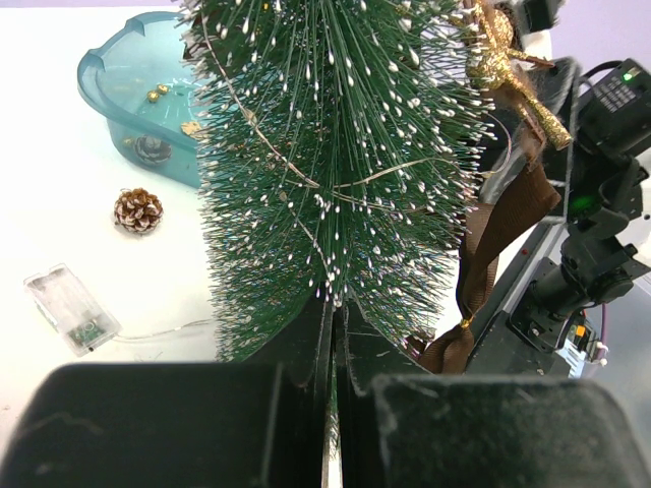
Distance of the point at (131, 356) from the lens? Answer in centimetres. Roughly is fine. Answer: About 33 centimetres.
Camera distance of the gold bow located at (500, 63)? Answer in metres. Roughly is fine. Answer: About 0.12 metres.
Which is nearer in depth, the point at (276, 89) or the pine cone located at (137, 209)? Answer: The point at (276, 89).
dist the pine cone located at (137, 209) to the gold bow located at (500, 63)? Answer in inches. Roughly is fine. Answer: About 14 inches.
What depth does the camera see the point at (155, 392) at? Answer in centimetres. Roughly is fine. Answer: About 3 centimetres.
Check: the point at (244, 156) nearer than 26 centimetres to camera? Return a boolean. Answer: True
